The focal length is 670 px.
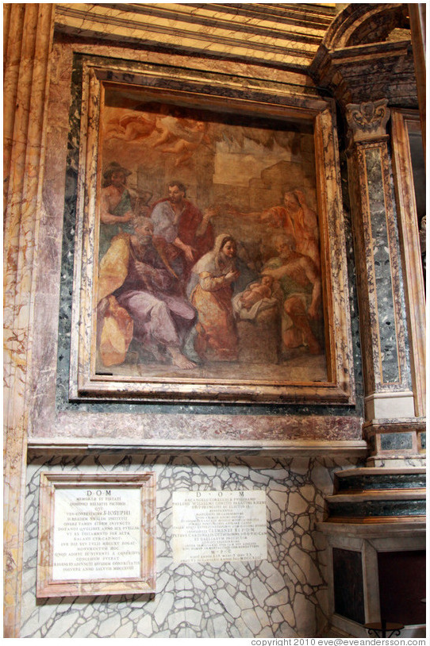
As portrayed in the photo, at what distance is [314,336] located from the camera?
638 cm

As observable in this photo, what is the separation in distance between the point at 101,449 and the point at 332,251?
2945 mm

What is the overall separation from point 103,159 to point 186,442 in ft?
9.07

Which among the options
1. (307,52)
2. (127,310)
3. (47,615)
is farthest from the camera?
(307,52)

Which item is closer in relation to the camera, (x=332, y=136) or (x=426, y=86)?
(x=426, y=86)

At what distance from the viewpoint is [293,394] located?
601 centimetres

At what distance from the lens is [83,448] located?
5.29 metres

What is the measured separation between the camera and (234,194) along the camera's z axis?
661 cm

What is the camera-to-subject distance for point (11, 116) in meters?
5.74

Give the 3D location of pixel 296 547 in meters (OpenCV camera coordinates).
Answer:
(0.69, 1.89, 5.66)

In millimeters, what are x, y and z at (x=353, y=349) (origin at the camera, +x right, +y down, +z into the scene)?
(1313, 252, 6356)

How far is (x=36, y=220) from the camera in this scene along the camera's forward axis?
5.53m

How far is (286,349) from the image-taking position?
6.28 meters

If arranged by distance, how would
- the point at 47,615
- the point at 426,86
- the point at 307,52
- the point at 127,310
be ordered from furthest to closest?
1. the point at 307,52
2. the point at 127,310
3. the point at 47,615
4. the point at 426,86

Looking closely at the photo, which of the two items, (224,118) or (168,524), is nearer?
(168,524)

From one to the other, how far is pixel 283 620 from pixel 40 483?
2.24 metres

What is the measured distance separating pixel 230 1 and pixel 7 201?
2.78 meters

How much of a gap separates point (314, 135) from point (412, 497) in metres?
3.81

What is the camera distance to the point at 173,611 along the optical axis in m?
5.21

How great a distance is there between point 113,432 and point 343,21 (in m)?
4.62

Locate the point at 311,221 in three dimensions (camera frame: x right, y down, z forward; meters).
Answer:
(0.97, -1.03, 6.76)

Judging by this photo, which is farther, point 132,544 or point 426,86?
point 132,544

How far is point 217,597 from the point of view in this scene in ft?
17.5
